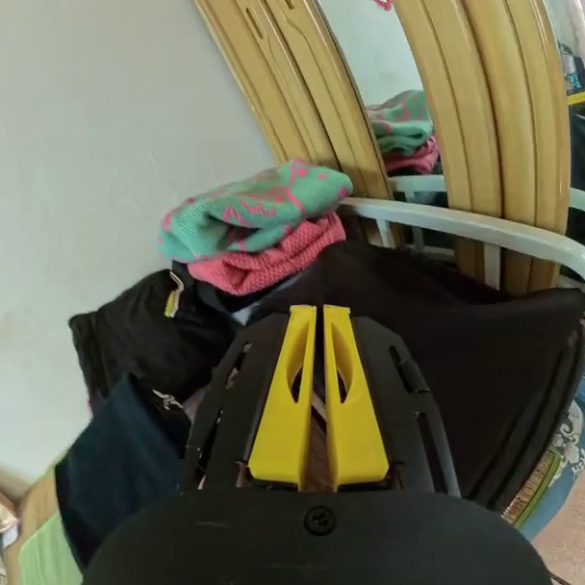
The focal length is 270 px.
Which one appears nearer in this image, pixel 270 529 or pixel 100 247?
pixel 270 529

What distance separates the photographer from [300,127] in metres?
0.54

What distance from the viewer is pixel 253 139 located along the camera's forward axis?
68.3 cm

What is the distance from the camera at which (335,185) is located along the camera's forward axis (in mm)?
411

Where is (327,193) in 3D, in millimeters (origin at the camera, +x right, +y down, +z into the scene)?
(53, -156, 413)

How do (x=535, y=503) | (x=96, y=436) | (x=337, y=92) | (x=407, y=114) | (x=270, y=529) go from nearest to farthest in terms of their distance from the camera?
1. (x=270, y=529)
2. (x=535, y=503)
3. (x=96, y=436)
4. (x=337, y=92)
5. (x=407, y=114)

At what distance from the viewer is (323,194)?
41.2cm

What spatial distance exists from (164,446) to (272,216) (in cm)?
33.3

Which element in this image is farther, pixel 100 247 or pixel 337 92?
pixel 100 247

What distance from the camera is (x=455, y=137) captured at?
307 mm

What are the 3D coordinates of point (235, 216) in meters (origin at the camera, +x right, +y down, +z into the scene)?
(-0.083, -0.109, 0.380)

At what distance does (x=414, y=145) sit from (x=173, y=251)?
54.3 centimetres

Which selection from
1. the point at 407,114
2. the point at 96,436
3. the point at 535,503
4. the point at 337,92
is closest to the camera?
the point at 535,503

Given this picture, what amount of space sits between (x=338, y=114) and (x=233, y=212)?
0.944ft

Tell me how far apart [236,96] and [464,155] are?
1.962ft

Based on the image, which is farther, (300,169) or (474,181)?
(300,169)

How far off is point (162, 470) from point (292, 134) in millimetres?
660

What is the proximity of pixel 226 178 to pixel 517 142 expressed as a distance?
25.50 inches

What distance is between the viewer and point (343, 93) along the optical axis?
1.350 feet

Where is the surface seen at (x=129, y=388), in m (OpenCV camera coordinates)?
(-0.205, 0.113, 0.293)

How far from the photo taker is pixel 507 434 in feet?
0.59

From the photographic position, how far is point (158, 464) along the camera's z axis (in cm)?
23.2

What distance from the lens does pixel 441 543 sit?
0.03 m
